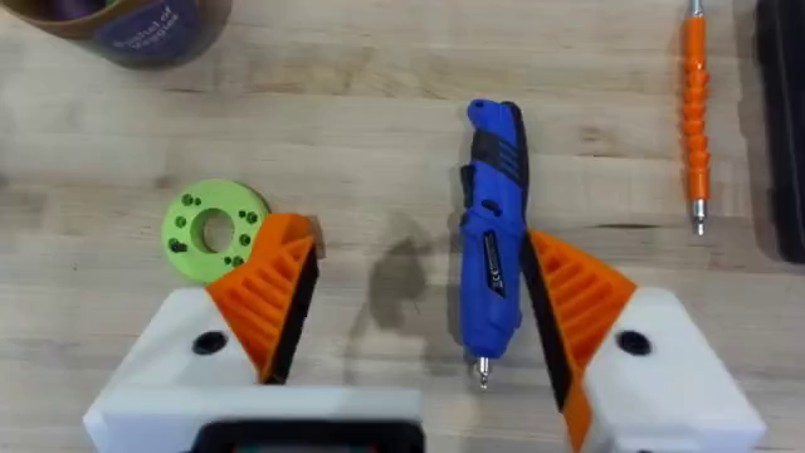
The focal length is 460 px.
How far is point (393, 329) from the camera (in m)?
0.39
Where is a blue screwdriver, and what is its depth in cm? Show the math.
Location: (496, 171)
Endpoints: (493, 359), (495, 102)
Apparent size = sqrt((495 - 493)**2 + (359 - 102)**2) = 257 px
Real size ~ 20.0 cm
Depth = focal length * real size / apparent size = 460 * 20.0 / 257 = 35.8 cm
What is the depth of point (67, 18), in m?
0.36
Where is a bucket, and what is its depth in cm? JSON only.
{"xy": [141, 32], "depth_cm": 35.8}
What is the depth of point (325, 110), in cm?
41.0
